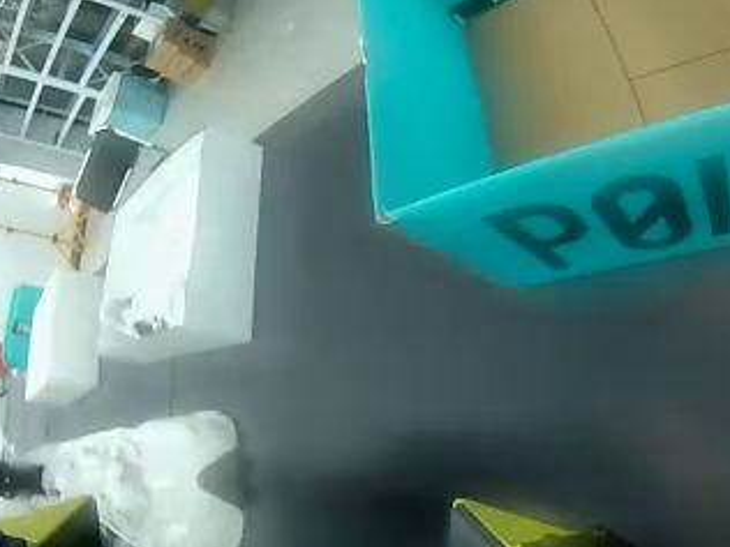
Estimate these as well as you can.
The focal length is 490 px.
**Question:** The teal shoebox at (456, 234) is how far from the camera? Answer in a sentence.
**Answer:** Measured from the camera, the teal shoebox at (456, 234) is 0.276 m away.

**Question:** Which is the more distant of the point at (456, 167) and the point at (326, 241)? Answer in a sentence.
**Answer:** Seen from the camera, of the point at (456, 167) and the point at (326, 241) the further one is the point at (326, 241).

**Question:** Estimate the real-world distance between the point at (456, 167) and the teal shoebox at (456, 234). Answer in a sentence.
**Answer:** Going straight from the point at (456, 167) to the teal shoebox at (456, 234) covers 0.091 m.

**Question:** In the actual world, the point at (326, 241) is how far from the point at (24, 8)? Answer in a sentence.
**Answer:** The 3D distance between the point at (326, 241) and the point at (24, 8) comes to 3.448 m.

**Question:** The point at (264, 178) and the point at (56, 114): which of them is farther from the lens? Answer in a sentence.
**Answer:** Comparing the point at (56, 114) and the point at (264, 178), the more distant object is the point at (56, 114).

**Question:** What depth would a depth sensor at the camera report for the point at (650, 474)? Answer in a sentence.
**Answer:** The z-distance from the camera to the point at (650, 474) is 0.262 m.

**Question:** What's the camera's distance to the point at (24, 8)? Answer in a sentence.
**Answer:** Seen from the camera, the point at (24, 8) lies at a depth of 2.406 m.

